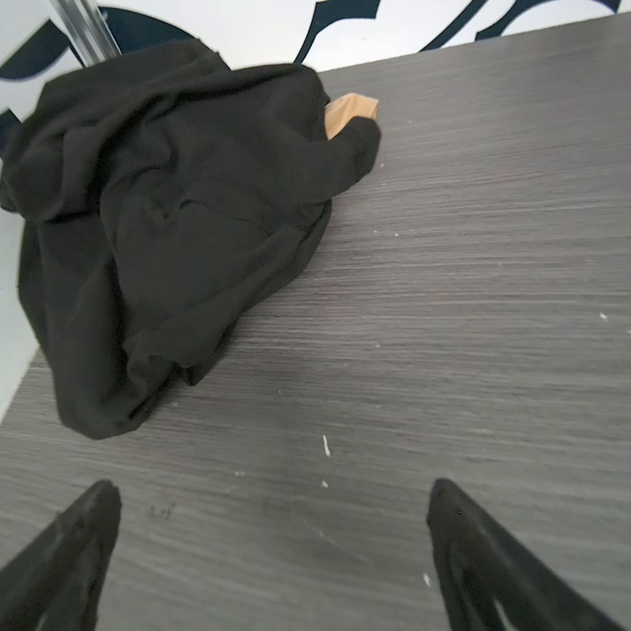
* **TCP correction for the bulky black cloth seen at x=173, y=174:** Left 6.3 cm / up 5.3 cm
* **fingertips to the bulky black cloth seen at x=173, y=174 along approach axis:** 19.8 cm
